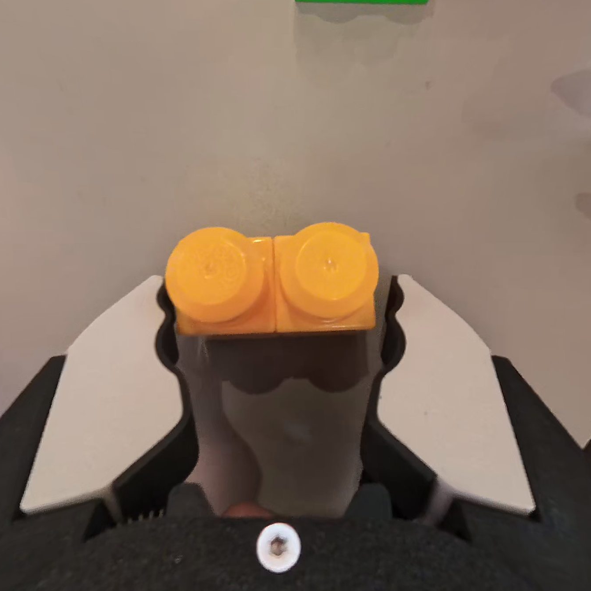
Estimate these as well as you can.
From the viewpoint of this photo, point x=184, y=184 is 158 mm away.
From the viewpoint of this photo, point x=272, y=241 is 108 mm away.
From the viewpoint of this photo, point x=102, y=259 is 152 mm away.
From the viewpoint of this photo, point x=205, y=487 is 138 mm away.
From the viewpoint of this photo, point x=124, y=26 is 170 mm away.
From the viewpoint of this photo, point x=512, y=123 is 164 mm away.
